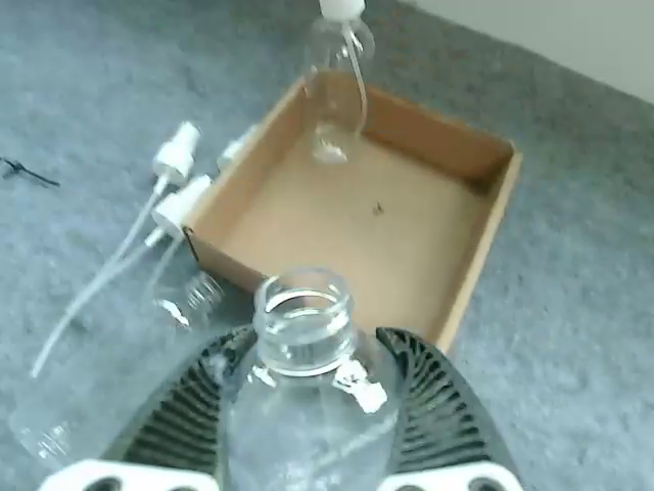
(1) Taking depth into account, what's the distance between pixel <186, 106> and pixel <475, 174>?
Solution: about 8.6 inches
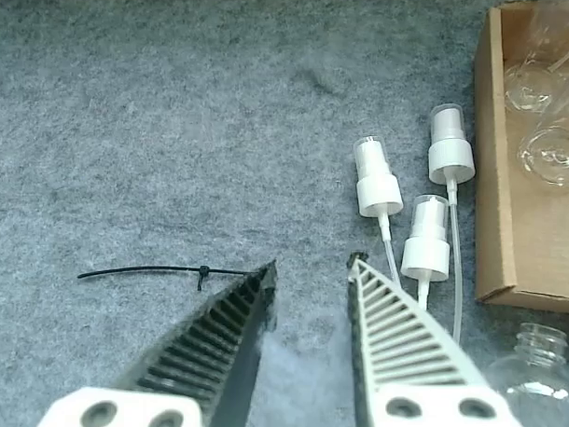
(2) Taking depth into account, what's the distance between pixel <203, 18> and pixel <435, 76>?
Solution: about 6.5 inches
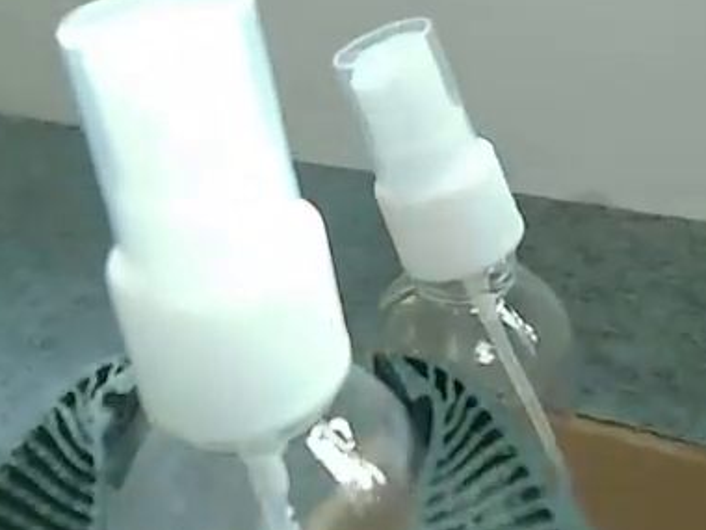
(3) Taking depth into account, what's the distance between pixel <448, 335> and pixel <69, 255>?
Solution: about 10.1 inches
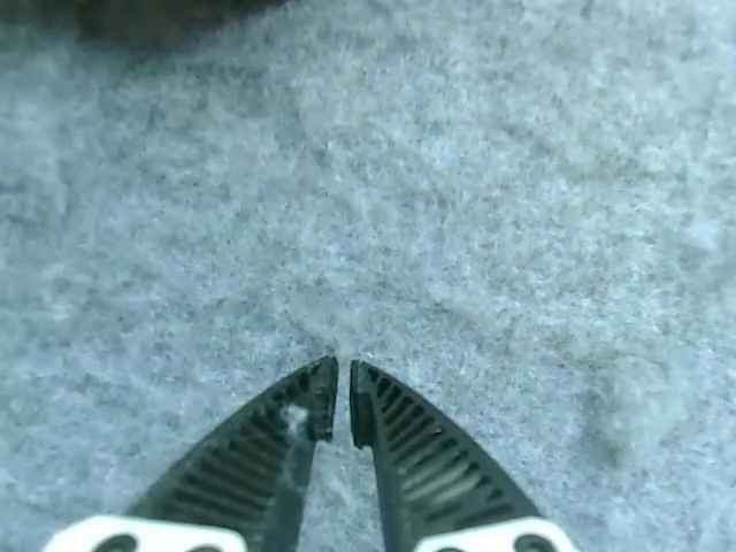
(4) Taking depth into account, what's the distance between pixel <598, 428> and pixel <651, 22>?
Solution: about 4.6 inches
